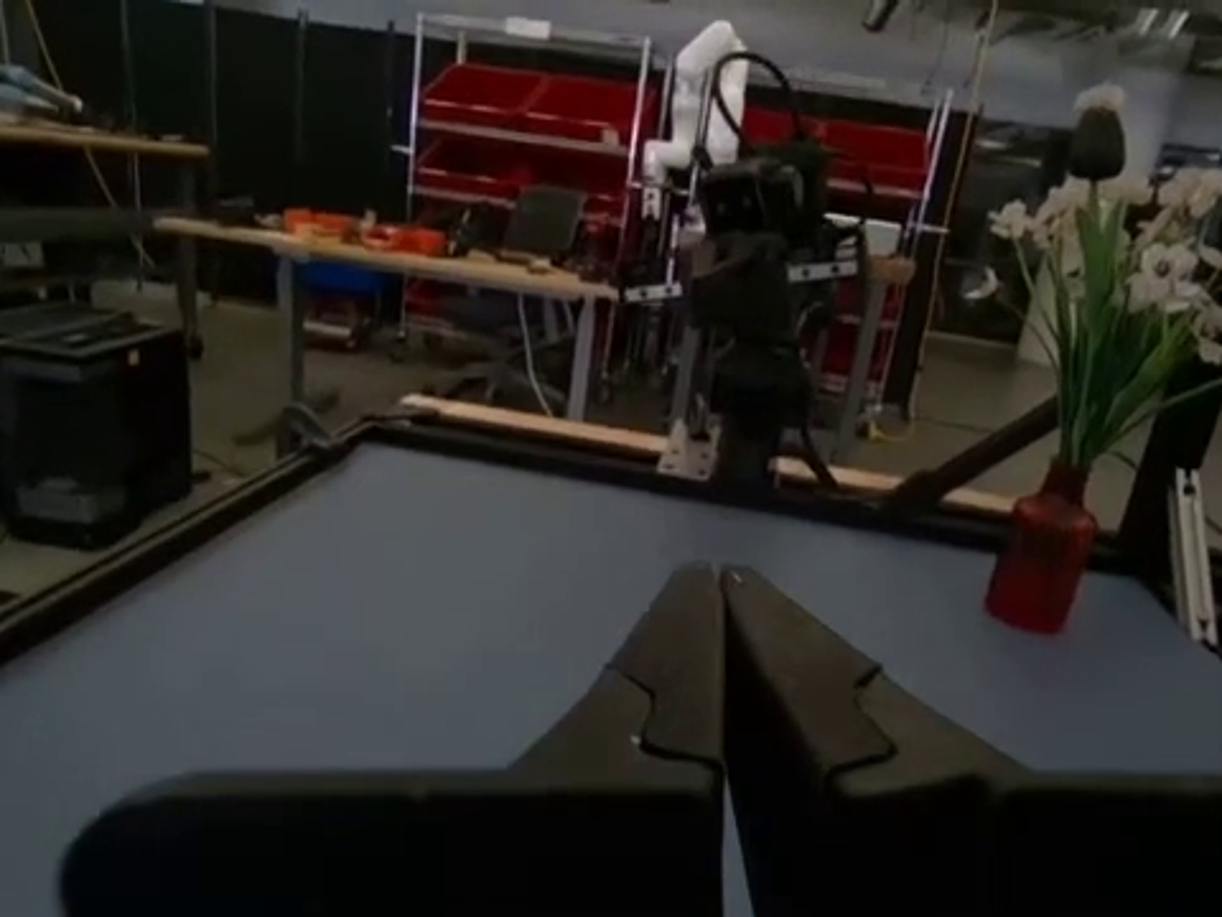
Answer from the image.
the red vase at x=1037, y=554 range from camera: 60.0 centimeters
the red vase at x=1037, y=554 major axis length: 12.0 centimeters
